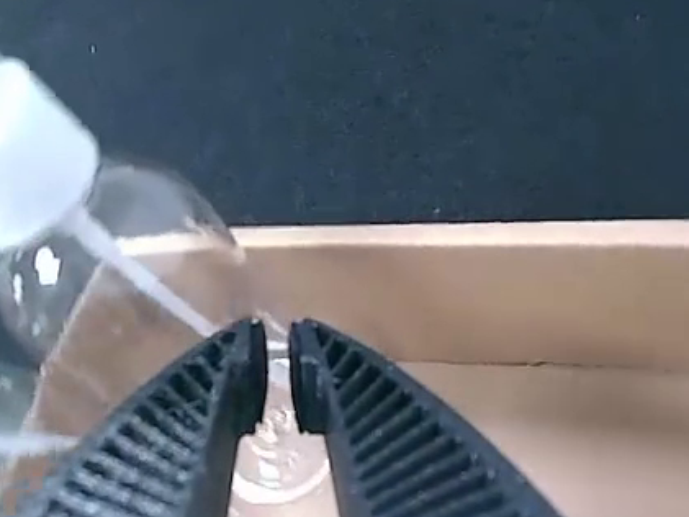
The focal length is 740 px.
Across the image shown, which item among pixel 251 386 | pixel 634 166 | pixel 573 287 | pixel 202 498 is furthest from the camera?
pixel 634 166

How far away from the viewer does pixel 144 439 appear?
3.90 inches

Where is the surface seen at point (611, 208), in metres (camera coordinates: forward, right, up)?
(0.202, 0.072, 0.014)

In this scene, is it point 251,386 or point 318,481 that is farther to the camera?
point 318,481

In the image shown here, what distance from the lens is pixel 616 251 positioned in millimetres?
145

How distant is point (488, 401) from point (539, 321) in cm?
2.6

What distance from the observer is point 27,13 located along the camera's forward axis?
0.388 metres

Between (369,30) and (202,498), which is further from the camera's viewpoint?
(369,30)

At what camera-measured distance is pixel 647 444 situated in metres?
0.167

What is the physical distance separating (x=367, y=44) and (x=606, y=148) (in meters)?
0.102

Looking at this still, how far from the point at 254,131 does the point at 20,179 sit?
0.150m

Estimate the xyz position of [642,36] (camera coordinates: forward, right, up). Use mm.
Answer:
(233, 93, 69)

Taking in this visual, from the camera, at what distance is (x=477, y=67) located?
0.821 ft

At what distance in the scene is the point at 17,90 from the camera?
0.121 meters

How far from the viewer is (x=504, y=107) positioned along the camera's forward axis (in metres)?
0.236

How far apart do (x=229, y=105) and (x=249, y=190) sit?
0.153 feet

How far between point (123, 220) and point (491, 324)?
8.9cm

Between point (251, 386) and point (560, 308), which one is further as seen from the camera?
point (560, 308)

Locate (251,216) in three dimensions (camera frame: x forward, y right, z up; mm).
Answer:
(246, -31, 14)

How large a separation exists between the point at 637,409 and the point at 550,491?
0.027 metres

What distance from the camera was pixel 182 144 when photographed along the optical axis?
276mm

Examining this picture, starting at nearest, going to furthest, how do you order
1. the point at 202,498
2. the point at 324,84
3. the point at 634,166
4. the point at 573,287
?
the point at 202,498 < the point at 573,287 < the point at 634,166 < the point at 324,84

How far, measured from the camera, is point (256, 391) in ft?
0.399
